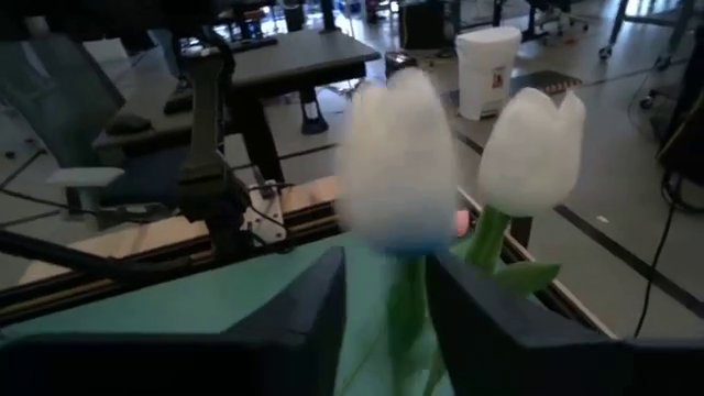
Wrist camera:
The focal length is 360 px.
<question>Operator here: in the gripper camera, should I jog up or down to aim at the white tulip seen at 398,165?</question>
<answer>Up</answer>
